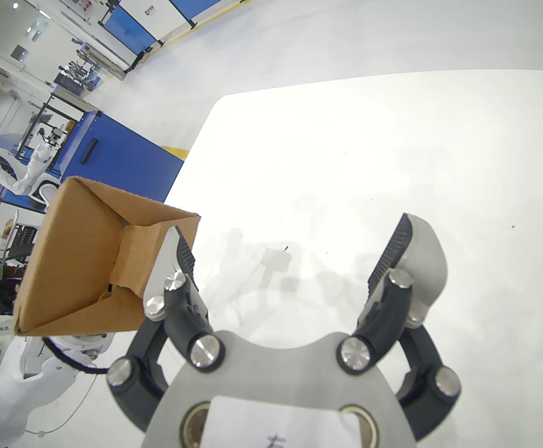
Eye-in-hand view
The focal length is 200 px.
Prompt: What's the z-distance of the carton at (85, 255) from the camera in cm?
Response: The depth is 11.1 centimeters.

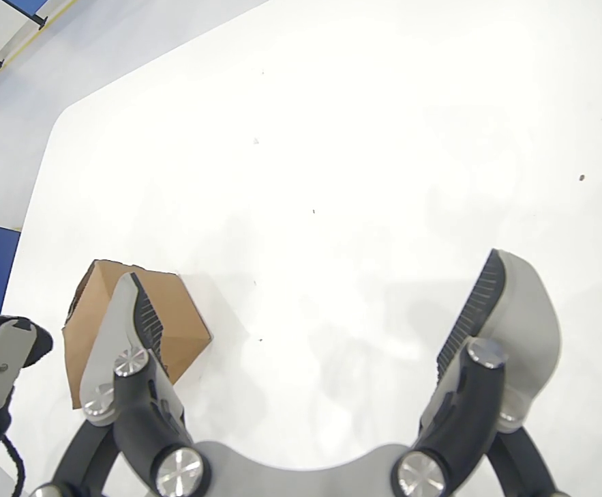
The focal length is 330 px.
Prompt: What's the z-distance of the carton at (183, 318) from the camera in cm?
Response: The depth is 27.5 centimeters.

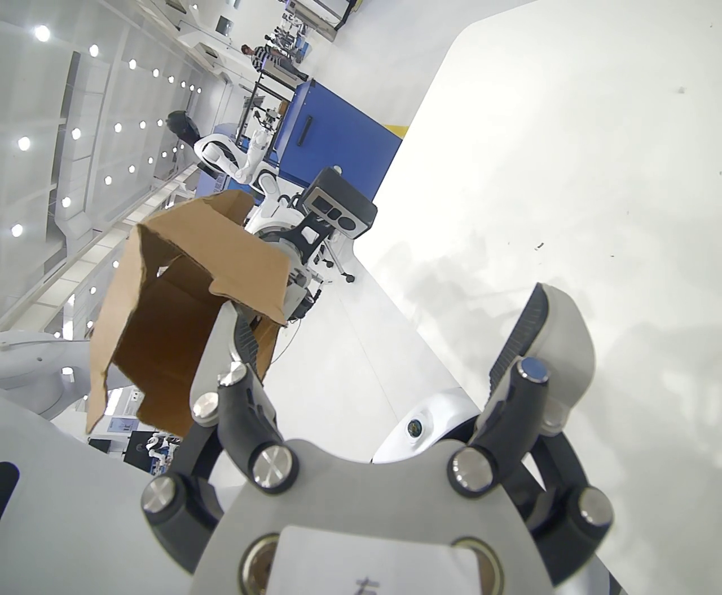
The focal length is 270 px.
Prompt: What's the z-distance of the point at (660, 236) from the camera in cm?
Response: The depth is 24.4 centimeters.

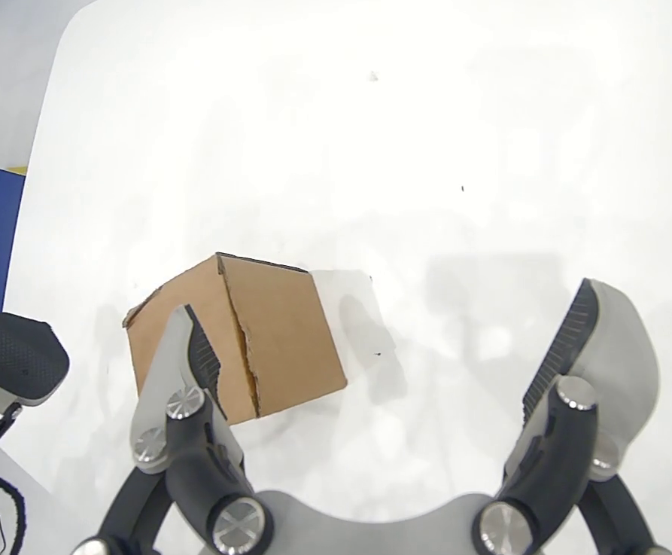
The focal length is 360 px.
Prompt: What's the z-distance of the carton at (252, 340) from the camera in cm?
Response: The depth is 17.6 centimeters.

